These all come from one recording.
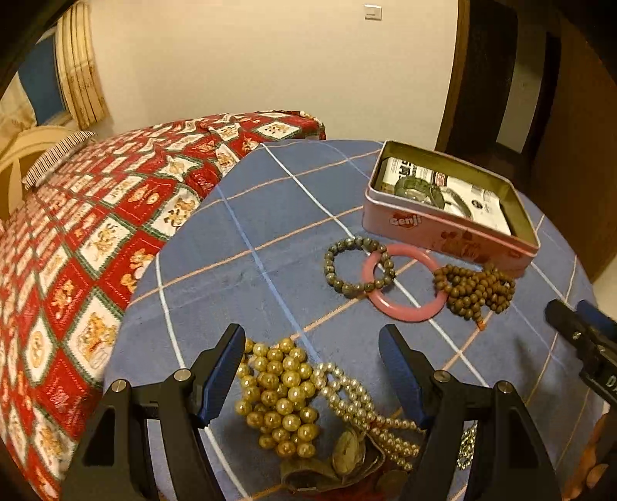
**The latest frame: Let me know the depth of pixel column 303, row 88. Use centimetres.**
around 110.5 cm

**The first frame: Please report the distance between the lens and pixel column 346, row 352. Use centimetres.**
around 15.7 cm

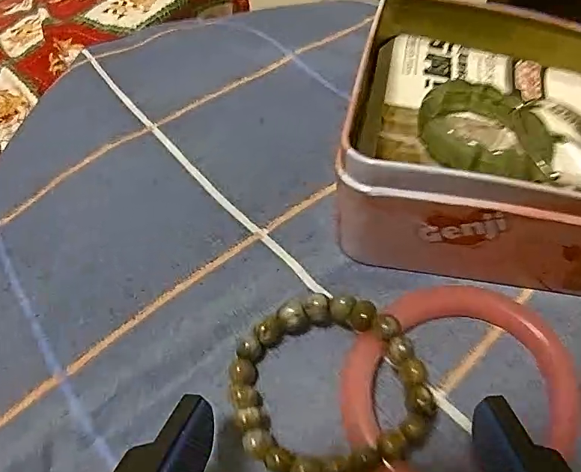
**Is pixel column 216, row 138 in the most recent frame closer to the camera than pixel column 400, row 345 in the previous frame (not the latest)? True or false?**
false

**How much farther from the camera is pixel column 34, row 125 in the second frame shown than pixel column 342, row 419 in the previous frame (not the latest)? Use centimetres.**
9.9 cm

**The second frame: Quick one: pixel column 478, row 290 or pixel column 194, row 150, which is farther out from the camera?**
pixel column 194, row 150

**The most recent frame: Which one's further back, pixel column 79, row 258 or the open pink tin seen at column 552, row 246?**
pixel column 79, row 258

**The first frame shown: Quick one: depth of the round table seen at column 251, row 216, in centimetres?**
around 23.7 cm

